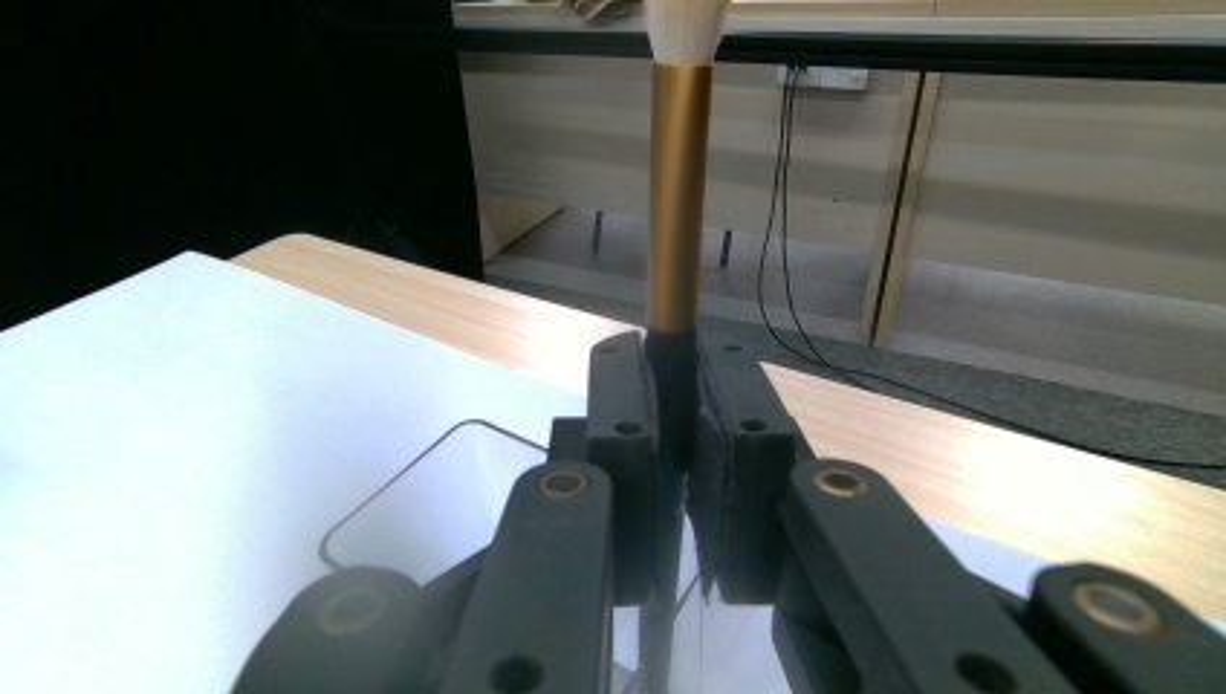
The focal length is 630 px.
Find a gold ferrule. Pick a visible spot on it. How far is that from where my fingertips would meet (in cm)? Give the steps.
Where the fingertips would meet: at (661, 382), depth ≈ 11.2 cm
Gold ferrule: at (669, 224), depth ≈ 7.9 cm
Forward = object depth − fingertip depth = 7.9 − 11.2 = -3.3 cm
Right of the fingertips ≈ -0.2 cm
Down from the fingertips ≈ -2.2 cm
Straight-line distance = √(forward² + right² + down²) = √((-3.3)² + (-0.2)² + (-2.2)²) = 4.0 cm
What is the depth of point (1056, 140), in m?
1.104
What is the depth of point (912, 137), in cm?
120.8
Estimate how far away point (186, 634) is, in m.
0.257
